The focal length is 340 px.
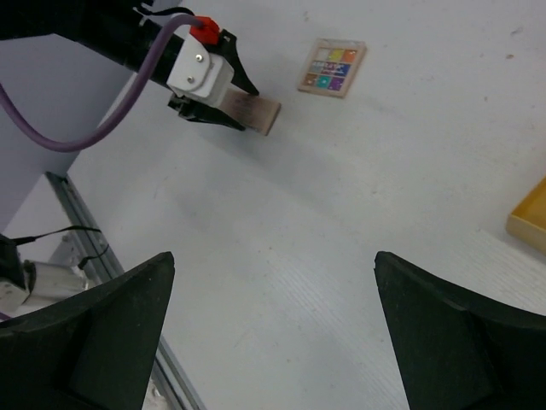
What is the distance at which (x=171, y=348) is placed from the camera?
1.390ft

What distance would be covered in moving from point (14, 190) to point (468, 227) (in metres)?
0.81

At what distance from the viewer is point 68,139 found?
684mm

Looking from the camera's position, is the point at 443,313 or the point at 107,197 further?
the point at 107,197

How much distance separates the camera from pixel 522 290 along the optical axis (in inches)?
10.53

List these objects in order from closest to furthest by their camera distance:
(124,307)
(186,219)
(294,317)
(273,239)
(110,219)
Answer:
(124,307) < (294,317) < (273,239) < (186,219) < (110,219)

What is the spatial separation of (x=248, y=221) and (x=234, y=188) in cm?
5.4

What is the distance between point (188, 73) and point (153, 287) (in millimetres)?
225

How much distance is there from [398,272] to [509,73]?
0.30 m

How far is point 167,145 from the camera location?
53.7 centimetres

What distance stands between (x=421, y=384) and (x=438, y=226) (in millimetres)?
236

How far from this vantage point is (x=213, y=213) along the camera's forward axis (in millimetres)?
450

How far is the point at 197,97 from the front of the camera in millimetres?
307

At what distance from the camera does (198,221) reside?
46.0 centimetres

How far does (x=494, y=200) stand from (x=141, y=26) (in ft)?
1.22

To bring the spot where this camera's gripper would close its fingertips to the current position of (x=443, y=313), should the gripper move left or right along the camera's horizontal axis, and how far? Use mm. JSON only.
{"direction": "right", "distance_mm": 46}

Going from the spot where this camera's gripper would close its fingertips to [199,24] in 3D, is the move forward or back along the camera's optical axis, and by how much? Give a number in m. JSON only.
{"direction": "forward", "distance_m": 0.116}

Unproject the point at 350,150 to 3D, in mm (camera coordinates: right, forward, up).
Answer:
(82, 376, 63)

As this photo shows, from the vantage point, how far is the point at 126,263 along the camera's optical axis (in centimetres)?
51.0

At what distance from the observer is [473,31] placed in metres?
0.34

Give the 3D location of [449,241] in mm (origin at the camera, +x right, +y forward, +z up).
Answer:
(156, 303, -31)

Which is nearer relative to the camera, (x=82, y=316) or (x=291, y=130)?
(x=82, y=316)

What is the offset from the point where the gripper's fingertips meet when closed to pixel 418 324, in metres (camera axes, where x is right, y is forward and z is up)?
(0.046, -0.044, -0.013)

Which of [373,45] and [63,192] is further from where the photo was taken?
[63,192]

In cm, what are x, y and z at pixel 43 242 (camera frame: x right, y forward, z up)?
(-43.8, 62.1, -6.5)

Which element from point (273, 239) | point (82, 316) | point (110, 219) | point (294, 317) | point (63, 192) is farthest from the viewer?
point (63, 192)

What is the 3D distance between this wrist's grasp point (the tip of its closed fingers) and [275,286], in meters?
0.24
